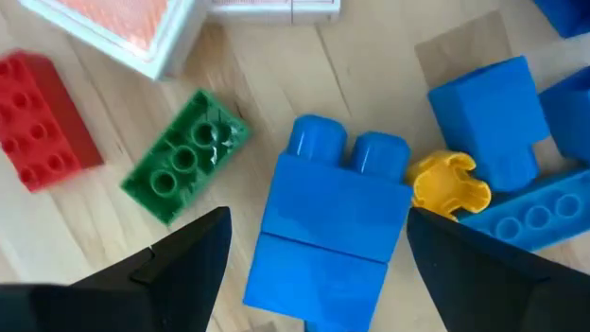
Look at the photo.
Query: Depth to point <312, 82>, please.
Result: Looks like 16.1 centimetres.
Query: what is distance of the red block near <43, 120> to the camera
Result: Depth: 15.1 centimetres.
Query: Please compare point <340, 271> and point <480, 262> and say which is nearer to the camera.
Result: Going with point <480, 262>.
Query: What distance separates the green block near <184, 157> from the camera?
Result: 15.3 centimetres.
